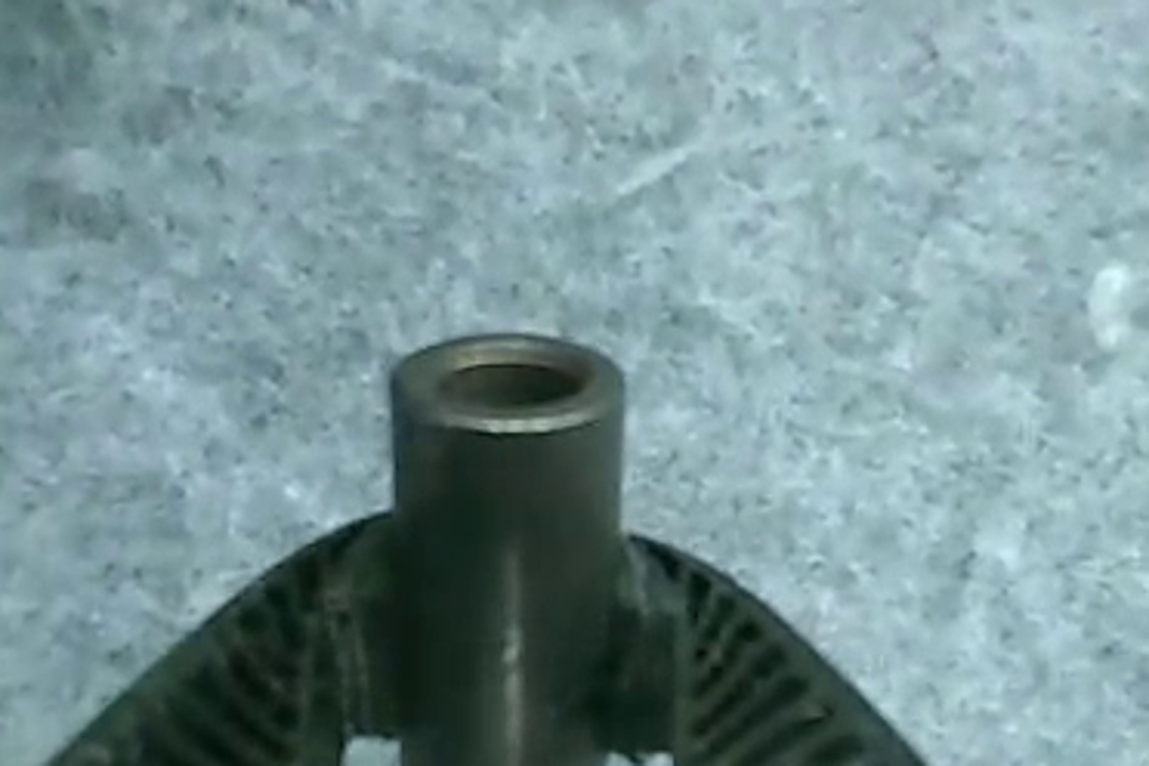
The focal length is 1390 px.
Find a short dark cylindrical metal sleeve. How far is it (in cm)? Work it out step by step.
Pixel: (505, 421)
Edges: (393, 574), (622, 574)
Span in the image = 622 - 393 = 229 px
Actual span ≈ 1.8 cm
Depth = focal length × actual span / span in the image = 1390 × 1.8 / 229 = 10.9 cm
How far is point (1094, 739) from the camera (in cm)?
15.7
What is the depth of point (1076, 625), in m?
0.158
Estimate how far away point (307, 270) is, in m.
0.152
